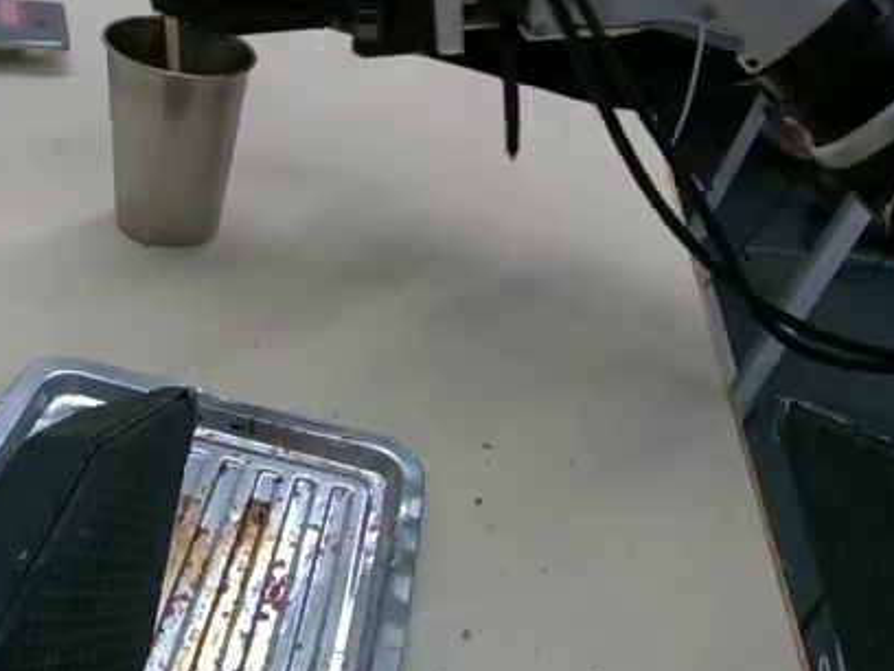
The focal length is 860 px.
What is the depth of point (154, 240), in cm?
39.4
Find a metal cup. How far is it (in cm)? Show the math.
Location: (174, 119)
Edges: (113, 122), (232, 149)
Span in the image = √((232 − 113)² + (149 − 122)²) = 122 px
Real span ≈ 5.1 cm
Distance from the camera = focal length × real span ÷ span in the image = 860 × 5.1 ÷ 122 = 36.0 cm
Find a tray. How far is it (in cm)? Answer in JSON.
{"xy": [290, 569], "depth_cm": 27.1}
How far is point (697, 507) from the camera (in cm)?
34.7
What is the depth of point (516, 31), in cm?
34.0
